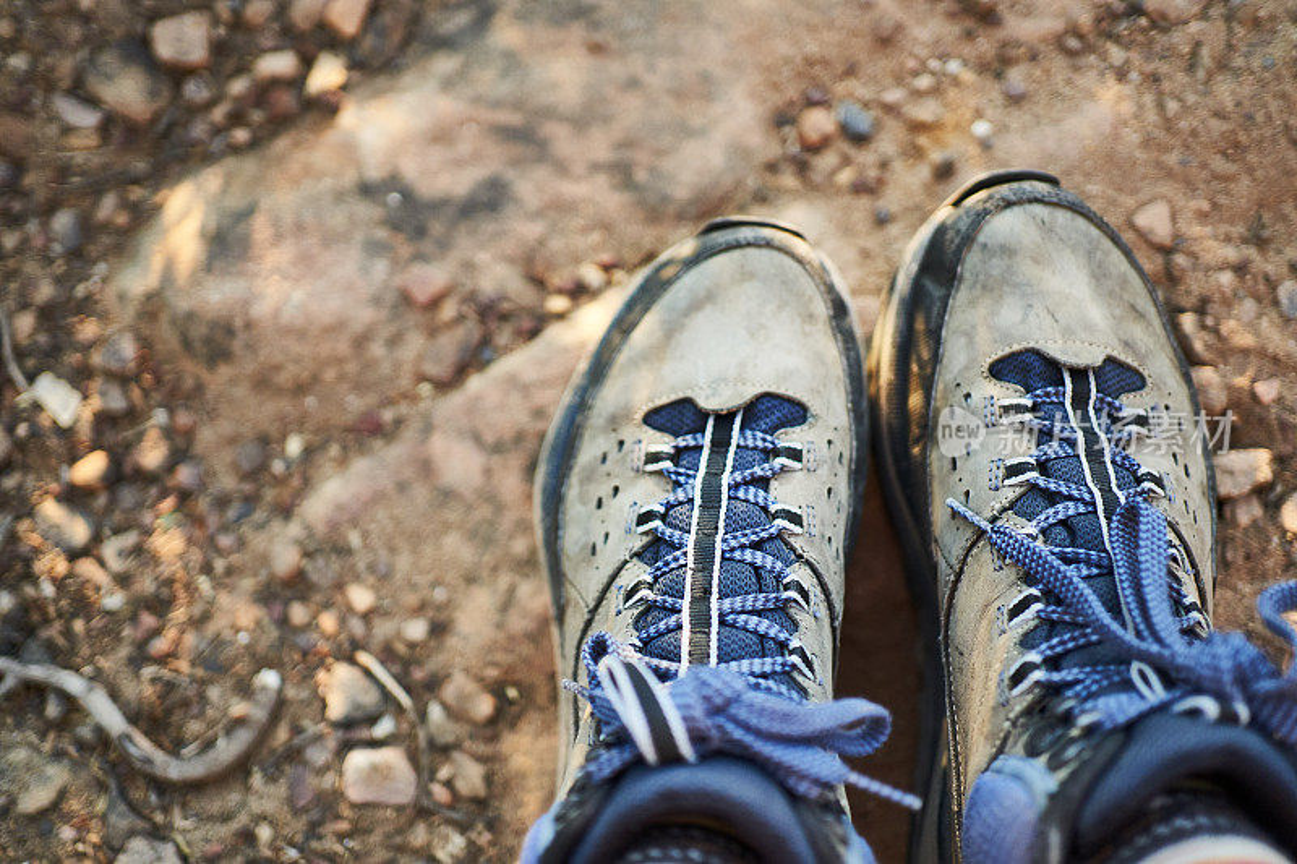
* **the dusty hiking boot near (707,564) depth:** 35.6 centimeters
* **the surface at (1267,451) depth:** 39.8 centimeters
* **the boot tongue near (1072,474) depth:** 36.3 centimeters
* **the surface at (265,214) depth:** 42.0 centimeters
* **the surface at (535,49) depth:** 43.7 centimeters
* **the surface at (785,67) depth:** 43.4 centimeters
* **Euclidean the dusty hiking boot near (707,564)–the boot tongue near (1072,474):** 11.8 centimeters
